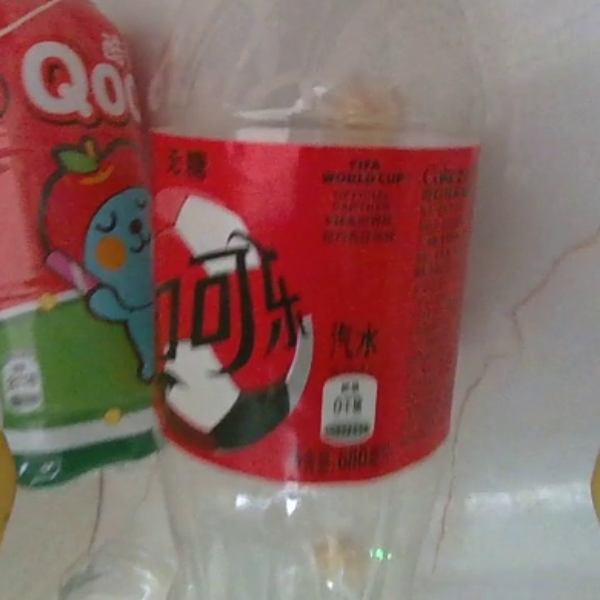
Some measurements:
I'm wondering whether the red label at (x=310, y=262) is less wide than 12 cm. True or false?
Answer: true
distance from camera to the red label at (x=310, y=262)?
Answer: 11 cm, roughly.
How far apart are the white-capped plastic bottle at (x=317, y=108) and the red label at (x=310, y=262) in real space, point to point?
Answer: They're about 3 cm apart.
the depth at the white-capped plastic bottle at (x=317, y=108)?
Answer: It's roughly 11 cm from the lens.
